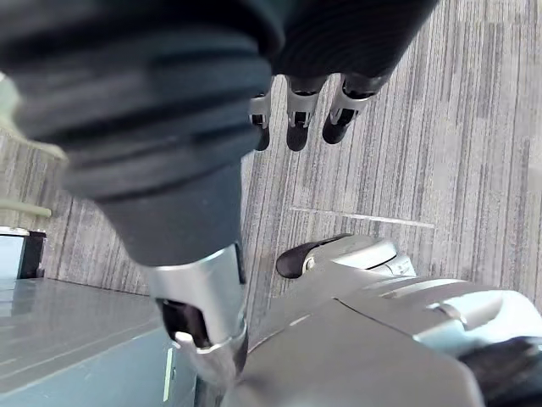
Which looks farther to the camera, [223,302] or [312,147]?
[312,147]

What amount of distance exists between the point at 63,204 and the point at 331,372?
91.3 centimetres

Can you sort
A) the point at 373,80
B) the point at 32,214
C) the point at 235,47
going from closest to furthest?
the point at 235,47 → the point at 373,80 → the point at 32,214

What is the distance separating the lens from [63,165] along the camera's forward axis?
78.4 centimetres

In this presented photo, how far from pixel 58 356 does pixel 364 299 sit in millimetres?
358

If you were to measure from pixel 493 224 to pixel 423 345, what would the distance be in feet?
1.986

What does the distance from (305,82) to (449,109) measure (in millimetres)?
617

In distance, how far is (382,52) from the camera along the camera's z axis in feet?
0.251

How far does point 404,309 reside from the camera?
10.6 cm

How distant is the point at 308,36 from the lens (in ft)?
0.219

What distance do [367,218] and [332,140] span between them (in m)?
0.426

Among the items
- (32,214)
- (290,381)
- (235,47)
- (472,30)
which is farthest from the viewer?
(32,214)

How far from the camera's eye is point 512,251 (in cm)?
50.6

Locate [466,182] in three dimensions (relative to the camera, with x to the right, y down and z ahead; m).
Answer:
(0.434, -0.063, 0.544)

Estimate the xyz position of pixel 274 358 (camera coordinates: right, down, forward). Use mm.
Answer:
(5, 62, 109)

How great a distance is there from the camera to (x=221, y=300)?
2.72 inches

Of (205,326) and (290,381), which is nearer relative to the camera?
(205,326)

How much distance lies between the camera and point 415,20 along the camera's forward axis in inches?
2.53

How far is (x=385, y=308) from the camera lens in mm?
113

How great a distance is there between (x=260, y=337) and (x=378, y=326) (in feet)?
0.190

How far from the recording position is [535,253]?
49.6 cm

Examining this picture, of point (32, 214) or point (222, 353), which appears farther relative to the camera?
point (32, 214)

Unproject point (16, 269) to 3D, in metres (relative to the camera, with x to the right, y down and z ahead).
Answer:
(-0.648, 0.149, 0.667)
